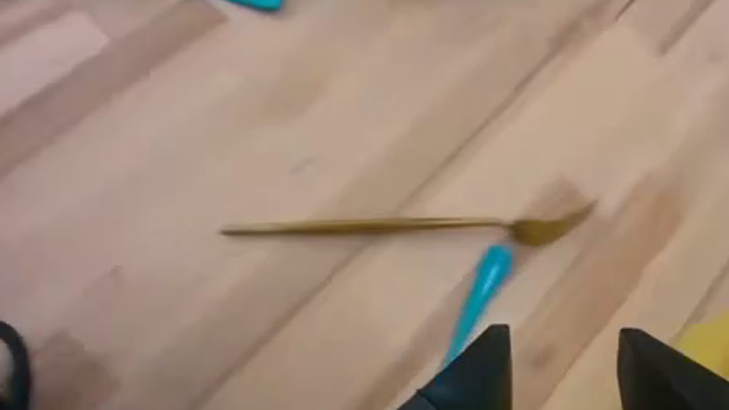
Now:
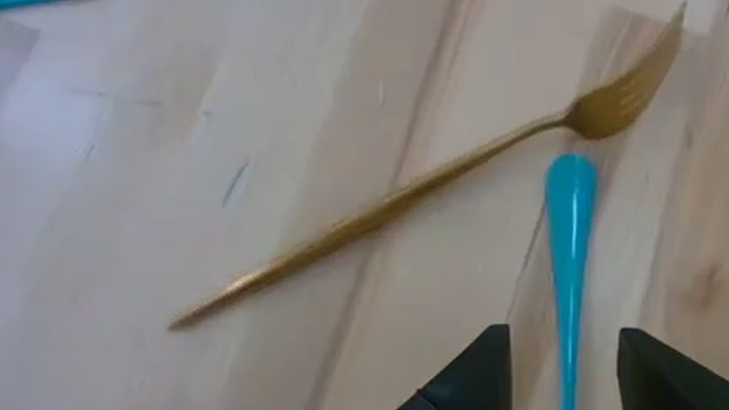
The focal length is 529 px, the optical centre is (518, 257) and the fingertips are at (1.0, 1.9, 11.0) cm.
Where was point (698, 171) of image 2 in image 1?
[568, 289]
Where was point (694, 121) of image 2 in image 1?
[578, 259]
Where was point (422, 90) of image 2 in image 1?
[438, 168]
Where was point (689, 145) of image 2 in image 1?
[570, 271]
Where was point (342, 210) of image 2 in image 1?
[359, 214]
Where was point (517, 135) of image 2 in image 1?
[478, 221]
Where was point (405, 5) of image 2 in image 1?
[452, 116]
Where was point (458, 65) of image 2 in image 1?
[464, 165]
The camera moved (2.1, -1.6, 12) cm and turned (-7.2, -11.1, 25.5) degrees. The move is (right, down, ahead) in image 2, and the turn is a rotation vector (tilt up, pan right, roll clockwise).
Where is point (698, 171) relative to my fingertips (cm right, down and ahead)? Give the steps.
Same point in image 1: (568, 289)
Lens distortion: small
Corrected for the turn = (568, 289) rotated by (7.2, 11.1, -25.5) degrees = (666, 175)
Parallax in x = 666 − 698 = -32 px
Pixels from centre = 666 − 518 = 148 px
Depth = (focal length × move right − pixels from centre × move ahead) / parallax = (529 × 2.1 − 148 × 12) / (-32) = (1110.9 − 1776) / (-32) = -665.1 / (-32) = 20.8 cm
Right of the camera = (x − centre x) × depth / focal length = (698 − 518) × 20.8 / 529 = 7.1 cm
Down from the camera = (y − centre y) × depth / focal length = (171 − 257) × 20.8 / 529 = -3.4 cm
Offset = (right, down, depth) − fingertips = (7.1, -3.4, 20.8) − (1.0, 1.9, 11.0) = (6.1, -5.3, 9.8) cm
Is that point where the fingertips would close? no
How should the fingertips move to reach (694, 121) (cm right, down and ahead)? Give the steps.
Same point in image 1: (578, 259)
Lens distortion: small
Corrected for the turn = (578, 259) rotated by (7.2, 11.1, -25.5) degrees = (663, 142)
Parallax in x = 663 − 694 = -31 px
Pixels from centre = 663 − 518 = 145 px
Depth = (focal length × move right − pixels from centre × move ahead) / parallax = (529 × 2.1 − 145 × 12) / (-31) = (1110.9 − 1740) / (-31) = -629.1 / (-31) = 20.3 cm
Right of the camera = (x − centre x) × depth / focal length = (694 − 518) × 20.3 / 529 = 6.8 cm
Down from the camera = (y − centre y) × depth / focal length = (121 − 257) × 20.3 / 529 = -5.2 cm
Offset = (right, down, depth) − fingertips = (6.8, -5.2, 20.3) − (1.0, 1.9, 11.0) = (5.8, -7.1, 9.3) cm
Is that point where the fingertips would close? no
